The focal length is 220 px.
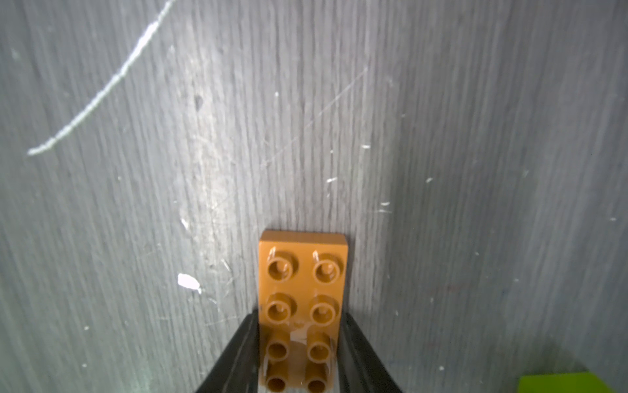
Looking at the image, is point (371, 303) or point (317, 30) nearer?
point (317, 30)

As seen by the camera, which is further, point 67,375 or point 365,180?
point 67,375

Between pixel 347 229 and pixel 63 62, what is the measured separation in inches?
4.34

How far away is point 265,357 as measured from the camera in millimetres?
85

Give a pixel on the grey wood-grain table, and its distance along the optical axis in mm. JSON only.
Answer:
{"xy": [441, 136], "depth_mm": 75}

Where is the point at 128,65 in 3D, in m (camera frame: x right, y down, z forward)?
(-0.059, -0.040, 0.072)

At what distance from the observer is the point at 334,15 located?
6.7cm

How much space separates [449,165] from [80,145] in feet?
0.432

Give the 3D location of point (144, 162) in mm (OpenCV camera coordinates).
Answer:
(-59, -12, 80)

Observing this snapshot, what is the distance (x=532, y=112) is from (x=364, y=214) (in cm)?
6.2

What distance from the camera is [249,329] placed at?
0.081 meters

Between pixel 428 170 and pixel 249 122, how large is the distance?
6.5 centimetres

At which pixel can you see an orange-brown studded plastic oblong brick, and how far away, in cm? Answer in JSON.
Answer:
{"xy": [302, 272], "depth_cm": 7.7}

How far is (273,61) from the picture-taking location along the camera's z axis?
7.1 cm

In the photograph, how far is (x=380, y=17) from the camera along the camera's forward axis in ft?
0.220

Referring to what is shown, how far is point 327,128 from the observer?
0.247 feet

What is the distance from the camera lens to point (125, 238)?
87 millimetres

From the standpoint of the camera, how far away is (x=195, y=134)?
77 mm
